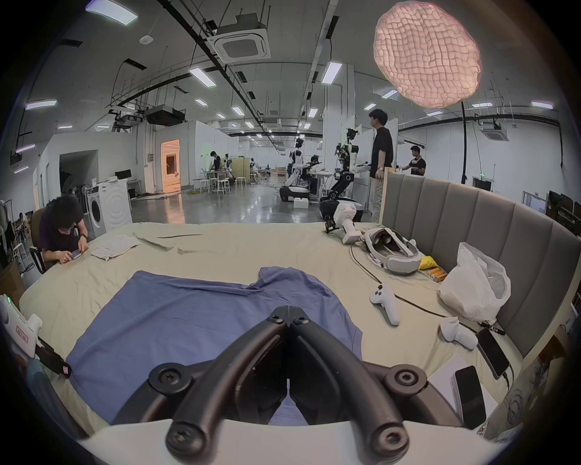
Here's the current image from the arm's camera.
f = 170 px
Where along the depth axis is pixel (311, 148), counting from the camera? ~642 centimetres.
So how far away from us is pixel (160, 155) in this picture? ~536 centimetres.
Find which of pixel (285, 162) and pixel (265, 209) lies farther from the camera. Pixel (285, 162).
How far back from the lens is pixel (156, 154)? ~532 centimetres.
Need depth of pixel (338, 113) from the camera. ~490 centimetres.
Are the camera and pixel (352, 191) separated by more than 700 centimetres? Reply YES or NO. NO.
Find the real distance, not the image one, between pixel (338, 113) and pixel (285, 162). ~284 centimetres.
